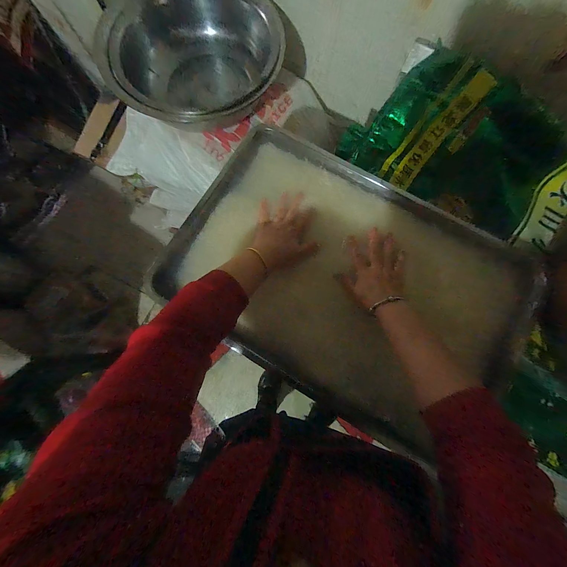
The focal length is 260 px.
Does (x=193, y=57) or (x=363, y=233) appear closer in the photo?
(x=363, y=233)

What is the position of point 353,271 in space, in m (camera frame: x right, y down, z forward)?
(0.121, -0.020, 0.456)

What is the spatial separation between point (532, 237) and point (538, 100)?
0.770ft

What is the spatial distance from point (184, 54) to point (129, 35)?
0.11 m

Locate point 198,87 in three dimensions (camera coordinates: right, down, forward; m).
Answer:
(-0.214, -0.493, 0.663)

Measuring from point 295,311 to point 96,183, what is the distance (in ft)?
4.70

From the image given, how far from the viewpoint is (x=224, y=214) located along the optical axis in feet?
1.58

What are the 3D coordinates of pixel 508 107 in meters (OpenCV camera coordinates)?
(0.401, -0.313, 0.467)

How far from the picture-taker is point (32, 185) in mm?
1531

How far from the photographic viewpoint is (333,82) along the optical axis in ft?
2.13

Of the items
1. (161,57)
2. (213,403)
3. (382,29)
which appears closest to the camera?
(382,29)

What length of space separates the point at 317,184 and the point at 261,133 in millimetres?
144

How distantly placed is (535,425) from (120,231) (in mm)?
1690

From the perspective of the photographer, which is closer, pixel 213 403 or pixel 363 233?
pixel 363 233

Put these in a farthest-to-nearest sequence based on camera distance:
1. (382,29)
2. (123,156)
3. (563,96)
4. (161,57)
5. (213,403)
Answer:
(213,403)
(123,156)
(161,57)
(382,29)
(563,96)

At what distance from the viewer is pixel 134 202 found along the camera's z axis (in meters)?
1.40

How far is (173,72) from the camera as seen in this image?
626mm

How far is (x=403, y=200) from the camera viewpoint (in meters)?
0.48

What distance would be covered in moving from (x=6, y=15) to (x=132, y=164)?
0.96m

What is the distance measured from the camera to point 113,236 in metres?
1.38

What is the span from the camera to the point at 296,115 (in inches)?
27.15

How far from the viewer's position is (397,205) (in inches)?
19.02

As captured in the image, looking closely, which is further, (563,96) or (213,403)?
(213,403)
